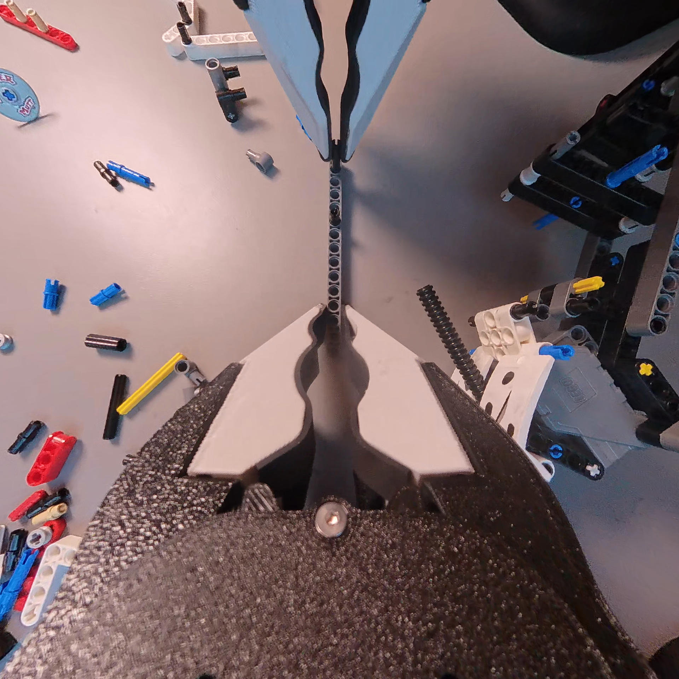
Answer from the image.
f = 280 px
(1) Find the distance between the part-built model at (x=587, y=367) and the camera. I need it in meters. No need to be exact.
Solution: about 0.11m
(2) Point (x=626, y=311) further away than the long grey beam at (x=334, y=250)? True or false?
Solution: false
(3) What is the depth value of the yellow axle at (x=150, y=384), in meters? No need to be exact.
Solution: about 0.14m
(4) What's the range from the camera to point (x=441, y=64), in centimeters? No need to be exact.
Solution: about 18cm
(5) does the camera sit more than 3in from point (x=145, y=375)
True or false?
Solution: true
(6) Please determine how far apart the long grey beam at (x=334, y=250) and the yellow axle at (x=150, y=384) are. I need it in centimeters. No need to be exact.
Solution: about 12cm
